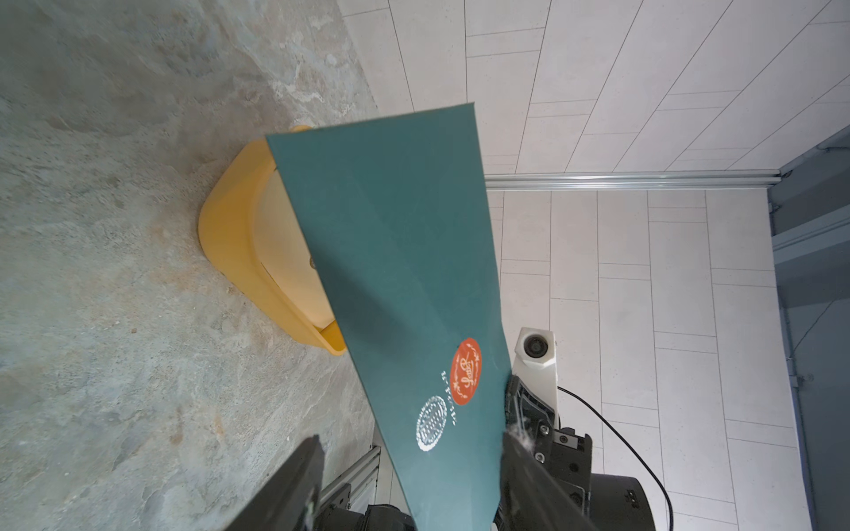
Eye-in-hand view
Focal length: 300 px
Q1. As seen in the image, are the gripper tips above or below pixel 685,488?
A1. above

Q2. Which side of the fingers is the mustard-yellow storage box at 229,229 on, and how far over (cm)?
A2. 14.2 cm to the left

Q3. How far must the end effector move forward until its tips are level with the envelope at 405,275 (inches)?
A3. 1.4 in

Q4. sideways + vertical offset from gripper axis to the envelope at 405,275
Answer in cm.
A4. 0.4 cm to the left and 3.8 cm up

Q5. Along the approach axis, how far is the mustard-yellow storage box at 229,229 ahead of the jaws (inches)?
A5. 6.1 in

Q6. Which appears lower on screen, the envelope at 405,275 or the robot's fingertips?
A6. the robot's fingertips

